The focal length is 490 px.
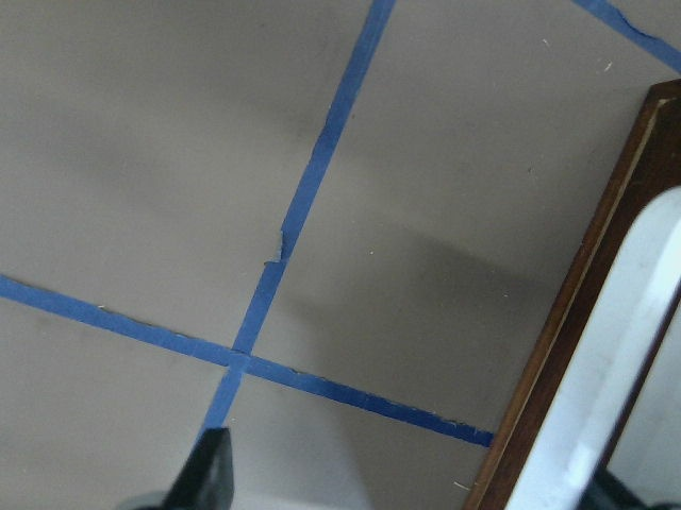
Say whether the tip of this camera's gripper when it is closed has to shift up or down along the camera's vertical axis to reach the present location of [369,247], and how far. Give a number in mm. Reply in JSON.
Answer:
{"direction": "up", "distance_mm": 63}

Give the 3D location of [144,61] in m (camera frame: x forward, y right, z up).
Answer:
(0.218, -0.090, 0.085)

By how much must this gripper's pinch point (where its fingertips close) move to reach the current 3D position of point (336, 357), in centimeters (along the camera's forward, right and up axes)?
(10.5, -1.6, 0.3)

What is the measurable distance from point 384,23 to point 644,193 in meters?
0.159

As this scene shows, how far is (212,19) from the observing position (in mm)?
221

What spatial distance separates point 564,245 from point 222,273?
0.191 metres

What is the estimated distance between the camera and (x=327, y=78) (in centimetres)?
23.7

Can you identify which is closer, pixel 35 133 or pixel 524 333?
pixel 35 133

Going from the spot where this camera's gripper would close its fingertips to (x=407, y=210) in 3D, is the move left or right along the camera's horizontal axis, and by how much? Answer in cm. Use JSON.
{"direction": "right", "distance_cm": 2.1}

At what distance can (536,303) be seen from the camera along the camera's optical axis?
0.936ft

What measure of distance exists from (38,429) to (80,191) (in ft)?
0.389

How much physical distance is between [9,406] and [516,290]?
0.267 metres

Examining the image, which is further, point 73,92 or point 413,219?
point 413,219

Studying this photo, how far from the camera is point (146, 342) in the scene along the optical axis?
0.791ft

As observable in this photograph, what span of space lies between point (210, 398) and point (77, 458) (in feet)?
0.231

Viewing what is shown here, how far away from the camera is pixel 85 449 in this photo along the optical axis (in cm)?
24.4

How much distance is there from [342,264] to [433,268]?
0.167ft

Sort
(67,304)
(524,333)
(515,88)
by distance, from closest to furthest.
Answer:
1. (67,304)
2. (515,88)
3. (524,333)

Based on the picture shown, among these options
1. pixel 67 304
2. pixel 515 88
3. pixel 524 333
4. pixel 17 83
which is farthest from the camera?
pixel 524 333

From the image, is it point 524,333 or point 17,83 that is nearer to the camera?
point 17,83

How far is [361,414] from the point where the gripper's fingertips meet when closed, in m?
0.118

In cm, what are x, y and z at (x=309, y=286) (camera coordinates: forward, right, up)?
(25.4, -1.9, -1.8)

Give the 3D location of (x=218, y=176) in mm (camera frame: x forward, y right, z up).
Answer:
(234, -61, 36)

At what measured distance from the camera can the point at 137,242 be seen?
0.232 meters

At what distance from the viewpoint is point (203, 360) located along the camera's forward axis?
249 mm

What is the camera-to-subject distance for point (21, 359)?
9.05 inches

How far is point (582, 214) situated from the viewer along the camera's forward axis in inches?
11.06
